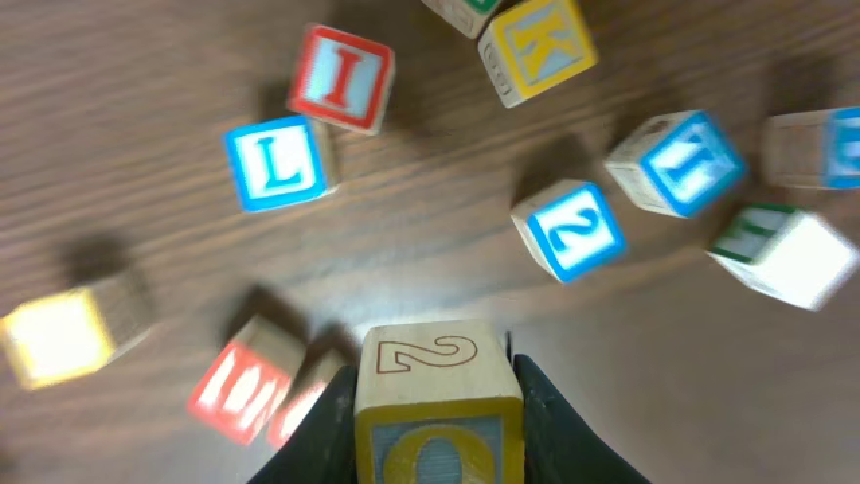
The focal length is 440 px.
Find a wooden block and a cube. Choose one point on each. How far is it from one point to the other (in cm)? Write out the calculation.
Wooden block: pixel (676, 166), depth ≈ 16.2 cm
Cube: pixel (781, 249), depth ≈ 16.8 cm
Gap in the image plane ≈ 5.5 cm
Depth gap = 16.8 - 16.2 = 0.6 cm
Distance = sqrt(gap in the image plane^2 + depth gap^2) = sqrt(5.5^2 + 0.6^2) = 5.5 cm
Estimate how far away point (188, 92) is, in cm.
18.0
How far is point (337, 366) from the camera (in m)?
0.199
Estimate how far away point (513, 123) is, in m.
0.187
